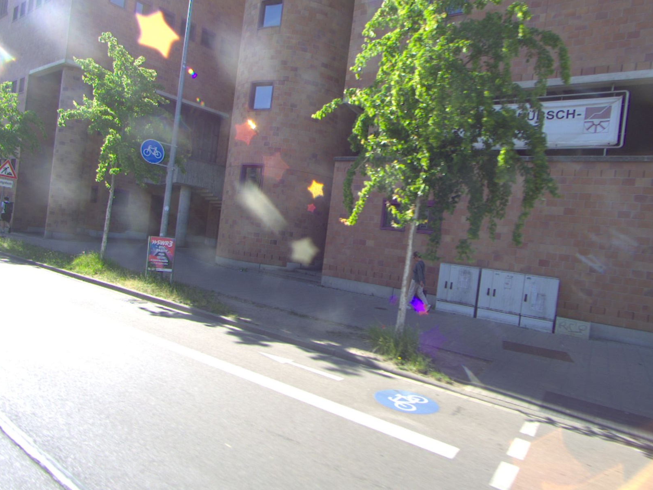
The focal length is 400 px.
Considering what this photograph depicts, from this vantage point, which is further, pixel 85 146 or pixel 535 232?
pixel 85 146

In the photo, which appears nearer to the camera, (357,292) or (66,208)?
(357,292)

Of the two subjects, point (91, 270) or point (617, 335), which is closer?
point (617, 335)

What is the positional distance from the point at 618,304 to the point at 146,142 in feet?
41.4

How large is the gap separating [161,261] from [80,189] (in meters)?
13.8

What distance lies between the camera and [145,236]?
26.8 metres

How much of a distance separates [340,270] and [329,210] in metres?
2.12

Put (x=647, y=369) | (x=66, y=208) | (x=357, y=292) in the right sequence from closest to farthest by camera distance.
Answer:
(x=647, y=369) → (x=357, y=292) → (x=66, y=208)

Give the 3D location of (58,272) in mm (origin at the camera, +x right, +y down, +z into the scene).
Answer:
(-7502, 759, 11739)

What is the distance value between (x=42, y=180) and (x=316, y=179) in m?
17.6

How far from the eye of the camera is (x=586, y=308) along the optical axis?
395 inches

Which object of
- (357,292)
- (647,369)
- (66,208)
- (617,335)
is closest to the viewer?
(647,369)

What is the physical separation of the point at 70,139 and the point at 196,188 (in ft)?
20.6

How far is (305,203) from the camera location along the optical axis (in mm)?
16699

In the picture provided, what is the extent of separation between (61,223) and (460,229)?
1964cm

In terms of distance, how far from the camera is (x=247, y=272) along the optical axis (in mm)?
16585

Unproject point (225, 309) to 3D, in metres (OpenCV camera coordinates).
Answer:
(-2.16, 1.34, 8.73)

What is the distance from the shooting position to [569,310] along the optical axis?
1023cm

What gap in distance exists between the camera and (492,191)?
7095 mm

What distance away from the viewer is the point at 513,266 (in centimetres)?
1106

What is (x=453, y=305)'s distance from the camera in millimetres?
11543

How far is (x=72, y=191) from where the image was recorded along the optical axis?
70.1 feet

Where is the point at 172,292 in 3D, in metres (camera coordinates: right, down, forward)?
(-3.79, 1.13, 10.18)
